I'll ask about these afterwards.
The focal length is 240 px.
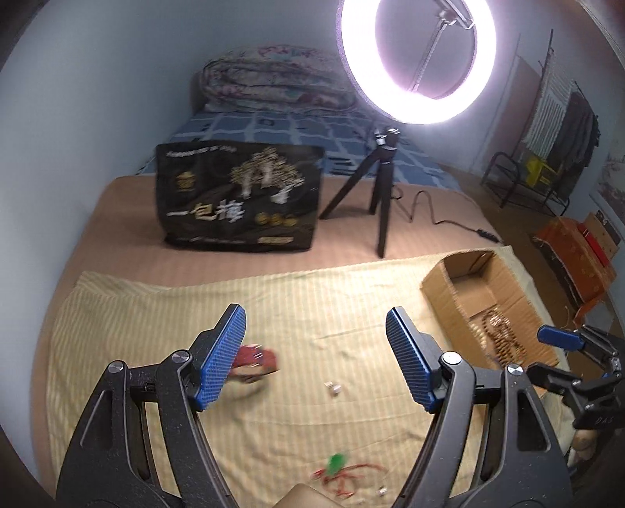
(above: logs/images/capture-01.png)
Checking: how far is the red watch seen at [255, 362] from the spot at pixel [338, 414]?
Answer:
Around 10.7 centimetres.
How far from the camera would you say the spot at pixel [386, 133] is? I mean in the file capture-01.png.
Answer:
Estimated at 29.7 centimetres.
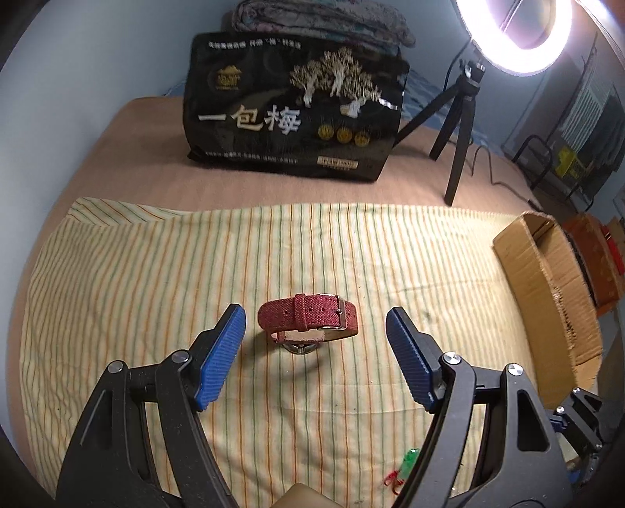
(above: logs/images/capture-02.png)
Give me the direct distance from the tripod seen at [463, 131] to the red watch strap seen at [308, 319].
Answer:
They're about 29.8 centimetres apart.
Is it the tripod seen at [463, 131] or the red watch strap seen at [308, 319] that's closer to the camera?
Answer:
I'd say the red watch strap.
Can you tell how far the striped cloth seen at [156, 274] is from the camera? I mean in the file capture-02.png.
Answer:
The striped cloth seen at [156, 274] sits about 16.4 centimetres away.
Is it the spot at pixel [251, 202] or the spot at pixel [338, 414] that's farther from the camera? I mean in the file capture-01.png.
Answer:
The spot at pixel [251, 202], by depth.
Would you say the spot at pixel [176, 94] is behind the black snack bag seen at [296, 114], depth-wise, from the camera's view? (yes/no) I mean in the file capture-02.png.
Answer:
Yes
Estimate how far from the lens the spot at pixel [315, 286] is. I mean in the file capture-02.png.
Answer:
About 19.0 centimetres from the camera.
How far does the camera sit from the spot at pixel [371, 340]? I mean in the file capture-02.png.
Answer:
Depth: 17.2 centimetres.
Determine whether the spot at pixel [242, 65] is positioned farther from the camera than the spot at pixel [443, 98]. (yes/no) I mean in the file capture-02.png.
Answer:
No
